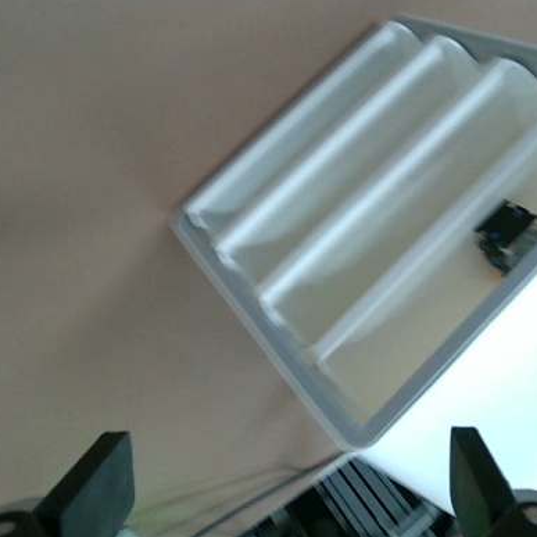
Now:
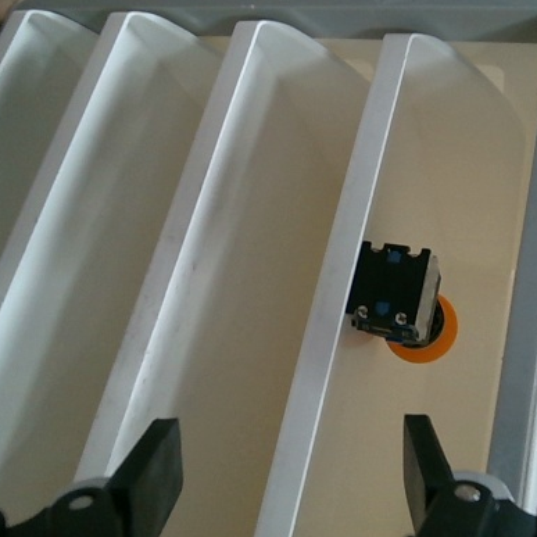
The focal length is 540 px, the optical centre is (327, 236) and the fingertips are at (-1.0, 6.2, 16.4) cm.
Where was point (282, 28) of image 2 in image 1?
[520, 68]
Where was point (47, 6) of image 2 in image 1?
[406, 22]
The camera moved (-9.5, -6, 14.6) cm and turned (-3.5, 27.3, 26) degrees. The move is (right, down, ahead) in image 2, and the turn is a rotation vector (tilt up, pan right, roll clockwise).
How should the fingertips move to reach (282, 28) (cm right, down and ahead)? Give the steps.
In image 1: (520, 68)
Lens distortion: small
Corrected for the turn = (520, 68) rotated by (3.5, -27.3, -26) degrees = (164, 25)
Shift in x = 164 − 282 = -118 px
Pixels from centre = 164 − 327 = -163 px
Depth = (focal length × move right − pixels from centre × move ahead) ÷ shift = (540 × (-9.5) − (-163) × 14.6) ÷ (-118) = (-5130 − (-2379.8)) ÷ (-118) = -2750.2 ÷ (-118) = 23.3 cm
Right of the camera = (x − centre x) × depth ÷ focal length = (282 − 327) × 23.3 ÷ 540 = -1.9 cm
Down from the camera = (y − centre y) × depth ÷ focal length = (28 − 236) × 23.3 ÷ 540 = -9.0 cm
From the fingertips = (right, down, depth) − fingertips = (-1.9, -9.0, 23.3) − (-1.0, 6.2, 16.4) = (-0.9, -15.2, 6.9) cm
Between the fingers? no
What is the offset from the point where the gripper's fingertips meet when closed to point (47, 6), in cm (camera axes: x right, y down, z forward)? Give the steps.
In image 1: (406, 22)
Lens distortion: small, but the point shifts too little to triangulate reliably
Estimated depth ≈ 27.8 cm
Right of the camera ≈ -14.6 cm
Down from the camera ≈ -12.0 cm
From the fingertips = (right, down, depth) − fingertips = (-14.6, -12.0, 27.8) − (-1.0, 6.2, 16.4) = (-13.6, -18.2, 11.4) cm
Between the fingers? no
